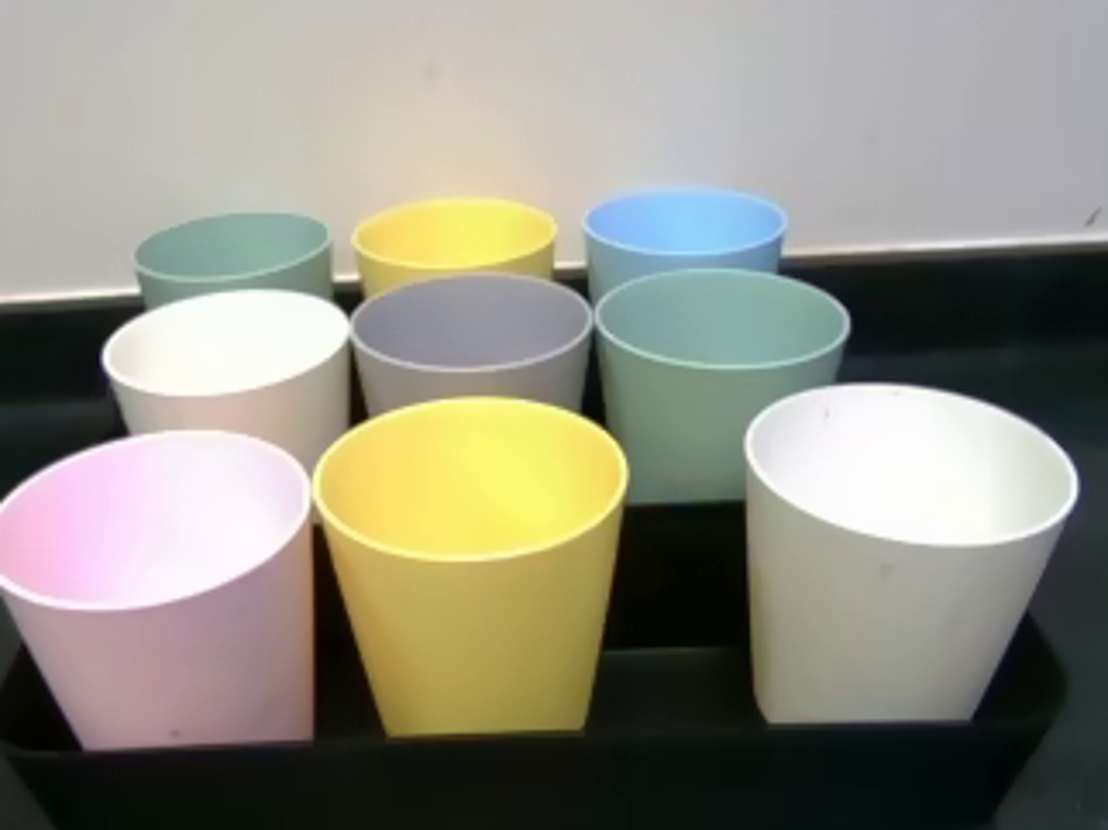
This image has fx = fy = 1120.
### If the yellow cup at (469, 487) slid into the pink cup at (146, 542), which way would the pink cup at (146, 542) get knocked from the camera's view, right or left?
Left.

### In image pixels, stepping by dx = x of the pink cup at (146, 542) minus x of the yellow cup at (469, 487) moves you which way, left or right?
Left.

